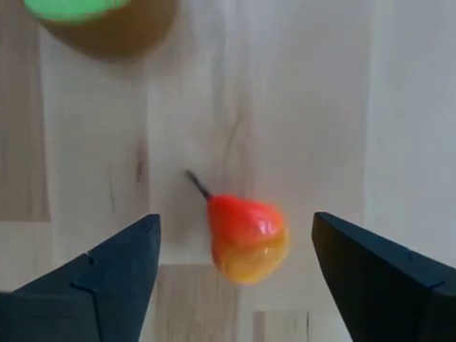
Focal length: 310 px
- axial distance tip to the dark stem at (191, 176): 0.025 m
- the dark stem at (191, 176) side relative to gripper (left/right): left
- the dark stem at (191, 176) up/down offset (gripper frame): up 0.008 m
